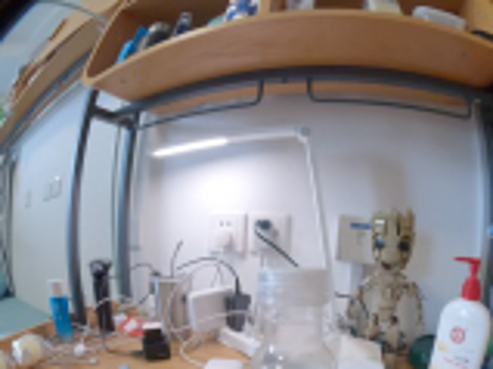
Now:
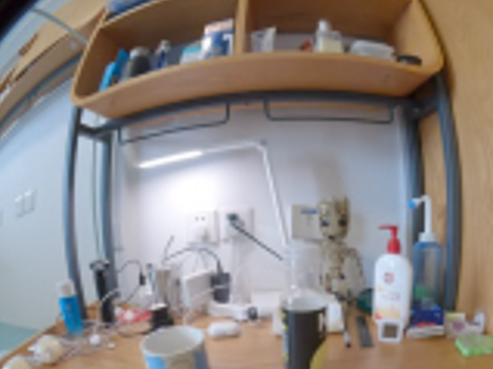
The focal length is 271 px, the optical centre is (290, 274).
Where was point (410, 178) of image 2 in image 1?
[490, 194]
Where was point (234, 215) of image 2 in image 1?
[266, 222]
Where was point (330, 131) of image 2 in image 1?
[393, 126]
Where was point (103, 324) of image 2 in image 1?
[97, 332]
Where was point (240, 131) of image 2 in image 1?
[277, 116]
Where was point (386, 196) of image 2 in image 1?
[459, 216]
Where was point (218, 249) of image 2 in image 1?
[243, 263]
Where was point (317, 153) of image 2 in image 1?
[377, 152]
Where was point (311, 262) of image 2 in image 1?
[357, 294]
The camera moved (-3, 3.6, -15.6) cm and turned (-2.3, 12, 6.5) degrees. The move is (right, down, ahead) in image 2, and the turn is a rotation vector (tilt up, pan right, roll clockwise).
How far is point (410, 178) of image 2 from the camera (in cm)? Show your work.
In image 1: (490, 194)
Lens distortion: too large to triangulate
Estimated depth ≈ 63.6 cm
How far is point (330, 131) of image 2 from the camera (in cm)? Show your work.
In image 1: (393, 126)
Lens distortion: too large to triangulate
Estimated depth ≈ 64.7 cm
